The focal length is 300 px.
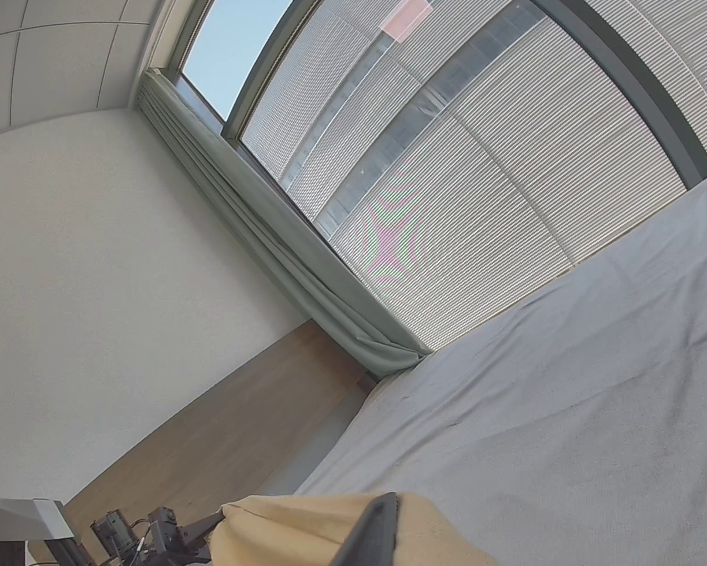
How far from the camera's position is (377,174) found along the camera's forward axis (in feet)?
4.172

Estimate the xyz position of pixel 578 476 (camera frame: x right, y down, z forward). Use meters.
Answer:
(0.254, 0.212, 0.234)

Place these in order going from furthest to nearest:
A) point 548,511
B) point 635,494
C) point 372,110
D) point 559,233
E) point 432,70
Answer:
point 372,110, point 432,70, point 559,233, point 548,511, point 635,494

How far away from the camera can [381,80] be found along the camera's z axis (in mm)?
1160

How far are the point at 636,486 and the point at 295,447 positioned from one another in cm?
111.0

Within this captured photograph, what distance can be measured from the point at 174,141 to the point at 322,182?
102.7 cm

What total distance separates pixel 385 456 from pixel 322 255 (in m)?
0.916

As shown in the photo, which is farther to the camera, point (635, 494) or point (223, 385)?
point (223, 385)

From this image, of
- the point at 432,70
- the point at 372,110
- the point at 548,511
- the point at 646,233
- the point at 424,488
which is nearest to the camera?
the point at 548,511

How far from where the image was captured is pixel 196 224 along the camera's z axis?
5.100 feet

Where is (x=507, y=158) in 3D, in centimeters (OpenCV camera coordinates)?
(54.4, -47.8, 99.2)

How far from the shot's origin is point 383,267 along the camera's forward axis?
1.359 meters

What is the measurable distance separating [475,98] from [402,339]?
1.027m

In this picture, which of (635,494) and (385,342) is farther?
(385,342)

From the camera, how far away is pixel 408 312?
1.345 metres

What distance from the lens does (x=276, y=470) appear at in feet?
3.135

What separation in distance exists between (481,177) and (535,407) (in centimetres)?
90.4

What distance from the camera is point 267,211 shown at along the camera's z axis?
1.428 m

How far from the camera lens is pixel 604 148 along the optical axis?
2.623ft

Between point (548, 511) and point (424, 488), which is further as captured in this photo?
point (424, 488)

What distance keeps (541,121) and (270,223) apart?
1206 millimetres

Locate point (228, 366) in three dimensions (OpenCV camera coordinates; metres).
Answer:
(-0.527, 0.330, 1.186)

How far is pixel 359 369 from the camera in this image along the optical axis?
146.2 cm
